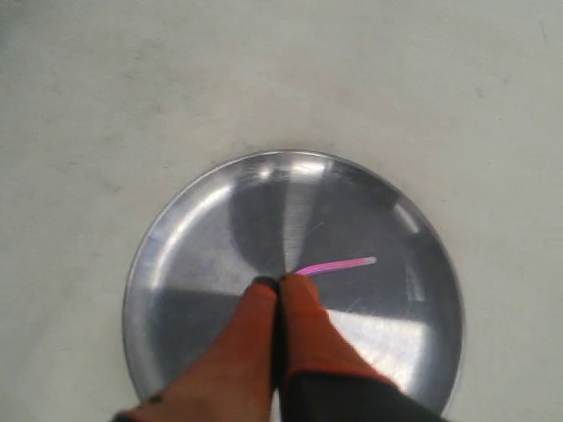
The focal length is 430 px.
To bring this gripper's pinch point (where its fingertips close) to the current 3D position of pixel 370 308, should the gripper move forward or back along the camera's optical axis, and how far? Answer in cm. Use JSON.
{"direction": "forward", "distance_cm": 22.4}

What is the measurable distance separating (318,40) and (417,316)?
10.72 inches

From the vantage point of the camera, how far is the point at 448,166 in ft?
1.25

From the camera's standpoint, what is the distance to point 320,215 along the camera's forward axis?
370mm

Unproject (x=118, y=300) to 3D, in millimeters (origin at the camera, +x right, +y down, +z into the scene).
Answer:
(-134, 91, 362)

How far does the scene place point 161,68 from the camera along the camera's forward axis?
435 millimetres

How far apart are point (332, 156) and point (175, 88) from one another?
0.558 ft

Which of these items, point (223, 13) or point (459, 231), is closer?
point (459, 231)

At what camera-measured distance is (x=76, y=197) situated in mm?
396

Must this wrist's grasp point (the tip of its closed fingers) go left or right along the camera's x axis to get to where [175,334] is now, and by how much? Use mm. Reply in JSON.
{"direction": "left", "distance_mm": 82}

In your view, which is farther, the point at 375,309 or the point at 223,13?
the point at 223,13

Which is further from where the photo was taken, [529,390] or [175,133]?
[175,133]

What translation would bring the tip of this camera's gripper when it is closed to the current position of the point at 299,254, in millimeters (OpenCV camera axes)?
(17, 21, 242)

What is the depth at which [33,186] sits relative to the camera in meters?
0.40

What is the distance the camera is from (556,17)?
1.384 ft

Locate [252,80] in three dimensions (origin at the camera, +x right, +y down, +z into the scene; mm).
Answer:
(-27, -108, 423)

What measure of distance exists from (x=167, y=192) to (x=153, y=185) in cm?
1.5

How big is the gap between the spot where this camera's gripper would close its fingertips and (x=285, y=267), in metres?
0.24

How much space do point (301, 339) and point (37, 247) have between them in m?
0.37

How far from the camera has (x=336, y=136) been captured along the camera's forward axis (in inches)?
15.65

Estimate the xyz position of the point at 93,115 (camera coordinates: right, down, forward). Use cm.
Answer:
(-18.0, -7.3, 42.3)

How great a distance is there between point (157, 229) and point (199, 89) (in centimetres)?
14.4

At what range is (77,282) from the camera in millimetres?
370

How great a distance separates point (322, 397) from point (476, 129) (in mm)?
376

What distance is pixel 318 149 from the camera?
1.294ft
